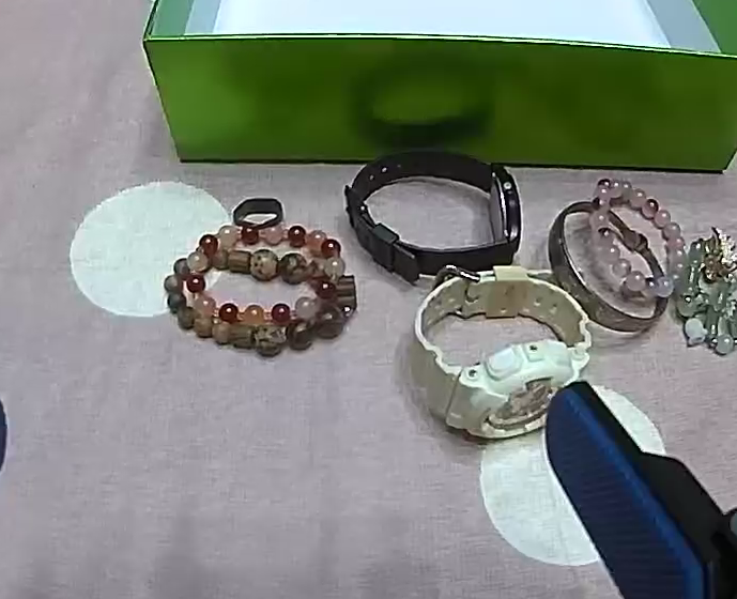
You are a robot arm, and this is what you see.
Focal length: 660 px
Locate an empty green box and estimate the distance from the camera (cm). (466, 105), 25.8 centimeters
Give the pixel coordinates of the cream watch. (498, 362)
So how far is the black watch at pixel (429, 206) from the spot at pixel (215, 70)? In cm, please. 10.7
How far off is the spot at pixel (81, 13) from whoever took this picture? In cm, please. 34.7
